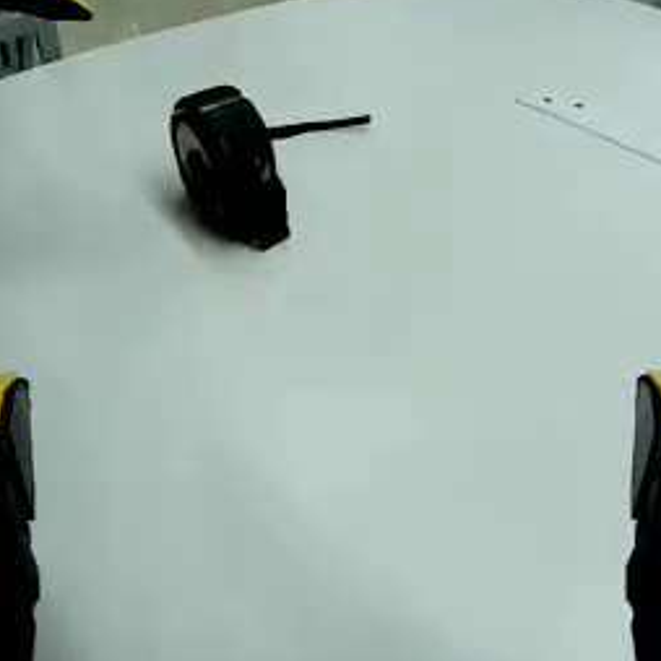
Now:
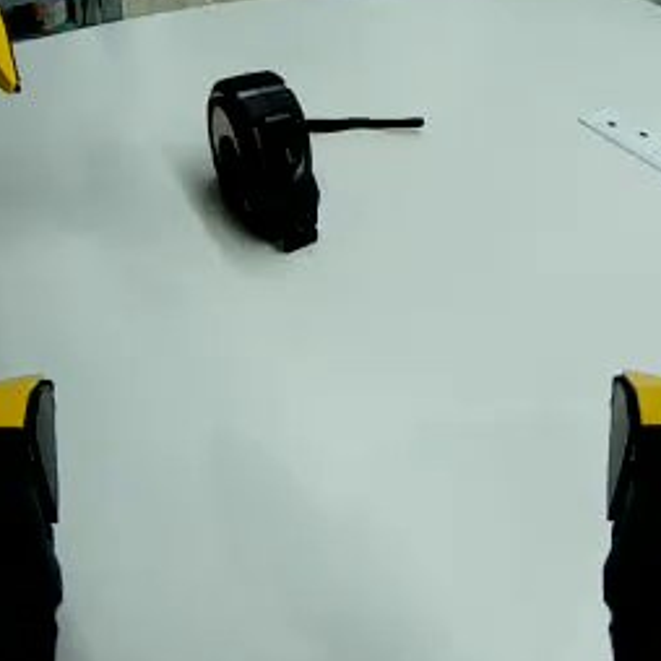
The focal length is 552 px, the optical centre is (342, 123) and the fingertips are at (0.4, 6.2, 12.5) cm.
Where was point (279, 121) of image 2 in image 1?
[243, 129]
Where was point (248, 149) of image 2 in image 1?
[217, 158]
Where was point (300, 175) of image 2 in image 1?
[267, 178]
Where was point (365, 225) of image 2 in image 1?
[331, 224]
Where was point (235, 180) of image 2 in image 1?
[205, 189]
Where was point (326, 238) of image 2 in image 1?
[297, 236]
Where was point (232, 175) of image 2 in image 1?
[202, 185]
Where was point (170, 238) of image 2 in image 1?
[143, 253]
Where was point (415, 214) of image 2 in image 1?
[376, 205]
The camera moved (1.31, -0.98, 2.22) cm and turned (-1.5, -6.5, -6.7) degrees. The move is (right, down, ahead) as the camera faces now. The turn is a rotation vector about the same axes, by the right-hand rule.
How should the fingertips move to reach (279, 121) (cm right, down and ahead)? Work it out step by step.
Same point in image 1: (243, 129)
Lens distortion: too large to triangulate
Depth by eye ≈ 31.6 cm
Right of the camera = (x − centre x) × depth / focal length = (279 − 342) × 31.6 / 552 = -3.6 cm
Down from the camera = (y − centre y) × depth / focal length = (121 − 123) × 31.6 / 552 = -0.1 cm
From the fingertips = (right, down, depth) − fingertips = (-3.6, -0.1, 31.6) − (0.4, 6.2, 12.5) = (-4.0, -6.3, 19.1) cm
Between the fingers? no
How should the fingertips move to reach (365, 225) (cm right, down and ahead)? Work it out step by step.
Same point in image 1: (331, 224)
Lens distortion: small
With the camera's turn undone = (331, 224) rotated by (1.5, 6.5, 6.7) degrees = (383, 211)
Shift in x = 383 − 365 = 18 px
Pixels from centre = 383 − 342 = 41 px
Depth = (focal length × move right − pixels from centre × move ahead) / shift = (552 × 1.31 − 41 × 2.22) / 18 = (723.12 − 91.02) / 18 = 632.1 / 18 = 35.1 cm
Right of the camera = (x − centre x) × depth / focal length = (365 − 342) × 35.1 / 552 = 1.5 cm
Down from the camera = (y − centre y) × depth / focal length = (225 − 123) × 35.1 / 552 = 6.5 cm
From the fingertips = (right, down, depth) − fingertips = (1.5, 6.5, 35.1) − (0.4, 6.2, 12.5) = (1.1, 0.3, 22.6) cm
Between the fingers? no
